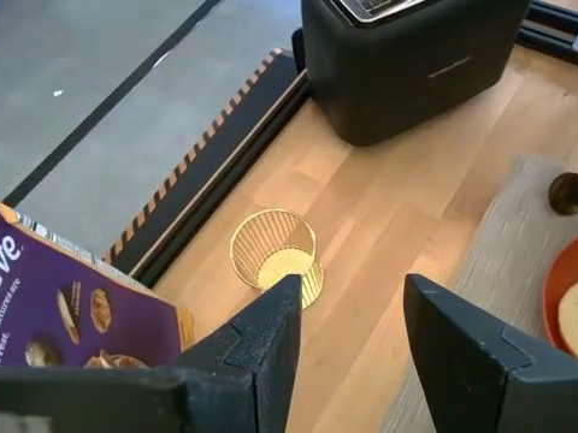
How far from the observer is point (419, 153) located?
0.496 meters

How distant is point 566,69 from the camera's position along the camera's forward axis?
51.7 centimetres

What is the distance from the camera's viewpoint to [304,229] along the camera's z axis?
0.415m

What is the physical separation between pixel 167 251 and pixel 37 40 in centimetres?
227.5

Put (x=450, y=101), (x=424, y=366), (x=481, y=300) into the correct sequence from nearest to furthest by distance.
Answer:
(x=424, y=366) < (x=481, y=300) < (x=450, y=101)

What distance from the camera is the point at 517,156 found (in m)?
0.471

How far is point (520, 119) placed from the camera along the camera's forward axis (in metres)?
0.494

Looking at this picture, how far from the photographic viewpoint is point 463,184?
1.534 ft

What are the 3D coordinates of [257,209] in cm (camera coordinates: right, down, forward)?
(-3.9, -0.8, 49.3)

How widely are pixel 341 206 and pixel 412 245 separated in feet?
0.322

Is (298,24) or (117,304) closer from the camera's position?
(117,304)

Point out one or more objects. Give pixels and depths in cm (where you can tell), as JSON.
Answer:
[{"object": "purple box", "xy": [24, 300], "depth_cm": 22.3}, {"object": "gold wire cup", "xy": [276, 251]}]

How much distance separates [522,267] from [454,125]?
0.670 feet

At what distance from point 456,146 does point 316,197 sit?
196mm

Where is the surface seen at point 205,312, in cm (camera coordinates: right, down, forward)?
(-9.4, 10.9, 44.9)

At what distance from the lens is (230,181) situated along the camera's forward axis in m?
0.507

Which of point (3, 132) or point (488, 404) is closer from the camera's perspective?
point (488, 404)

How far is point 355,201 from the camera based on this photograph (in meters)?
0.480
